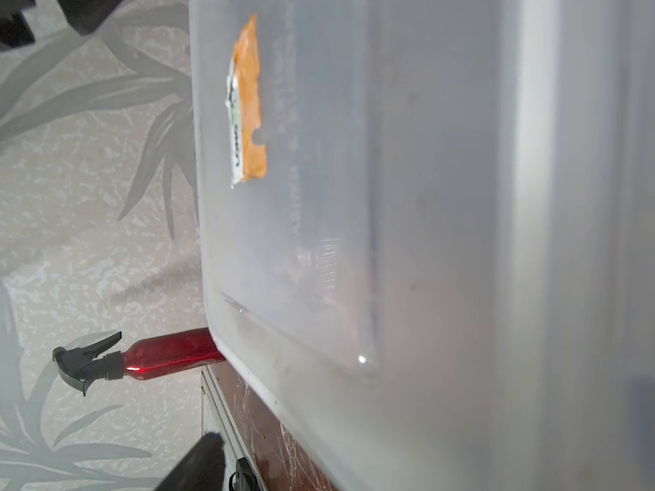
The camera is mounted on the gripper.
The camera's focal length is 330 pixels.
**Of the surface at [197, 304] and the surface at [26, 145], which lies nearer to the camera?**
The surface at [26, 145]

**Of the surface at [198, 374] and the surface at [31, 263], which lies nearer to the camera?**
The surface at [31, 263]

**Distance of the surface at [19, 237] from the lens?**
42.0 cm

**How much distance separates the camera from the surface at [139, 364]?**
40.5 cm

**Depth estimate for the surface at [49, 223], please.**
43.2 cm

